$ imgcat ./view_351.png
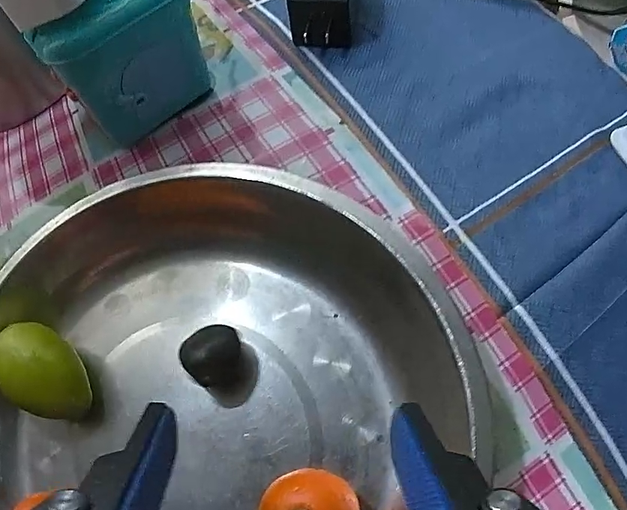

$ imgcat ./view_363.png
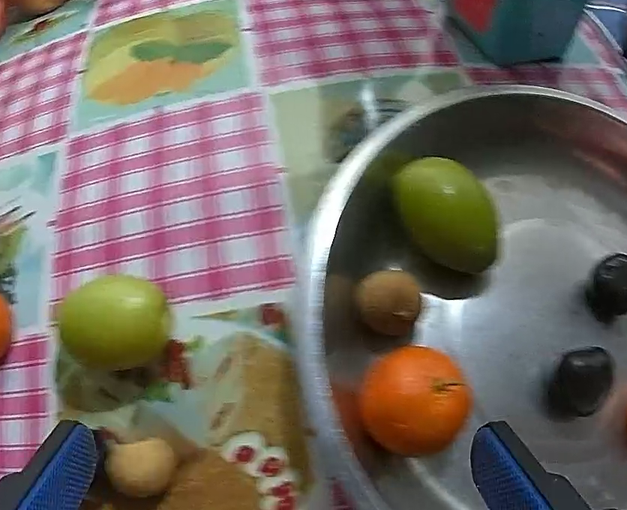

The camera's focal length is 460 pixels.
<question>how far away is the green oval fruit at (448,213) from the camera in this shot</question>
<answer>17.7 cm.</answer>
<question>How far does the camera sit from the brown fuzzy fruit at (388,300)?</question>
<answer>17.2 cm, roughly.</answer>
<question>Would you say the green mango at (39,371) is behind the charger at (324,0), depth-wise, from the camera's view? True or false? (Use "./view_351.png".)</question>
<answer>False</answer>
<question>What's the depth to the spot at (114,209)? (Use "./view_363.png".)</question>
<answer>Maybe 22.4 cm.</answer>
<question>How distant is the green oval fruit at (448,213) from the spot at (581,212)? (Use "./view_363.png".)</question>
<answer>Around 9.1 cm.</answer>
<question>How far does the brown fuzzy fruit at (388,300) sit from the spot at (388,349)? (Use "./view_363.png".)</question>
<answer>Somewhere around 2.4 cm.</answer>
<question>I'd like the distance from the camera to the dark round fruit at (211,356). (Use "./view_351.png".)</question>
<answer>17.4 cm from the camera.</answer>
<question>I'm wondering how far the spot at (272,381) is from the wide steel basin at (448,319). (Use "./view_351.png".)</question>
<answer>Close to 7.7 cm.</answer>
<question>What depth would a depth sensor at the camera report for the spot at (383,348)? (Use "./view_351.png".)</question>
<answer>Looks like 18.0 cm.</answer>
